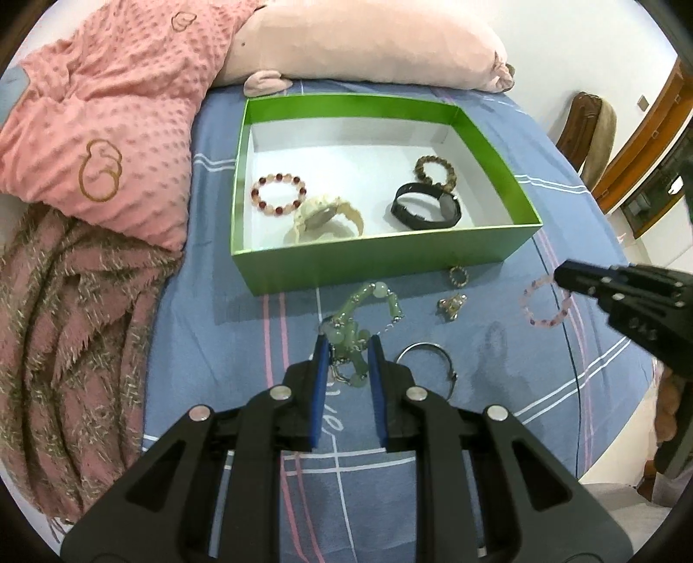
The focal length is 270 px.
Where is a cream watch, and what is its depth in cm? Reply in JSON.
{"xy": [316, 210], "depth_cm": 22.1}
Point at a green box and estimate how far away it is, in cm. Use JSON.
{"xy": [323, 263], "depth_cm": 19.5}
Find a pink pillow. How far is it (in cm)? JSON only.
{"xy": [357, 53], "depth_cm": 34.4}
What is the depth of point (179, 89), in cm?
25.6
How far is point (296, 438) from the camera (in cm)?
6.5
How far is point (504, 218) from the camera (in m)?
0.261
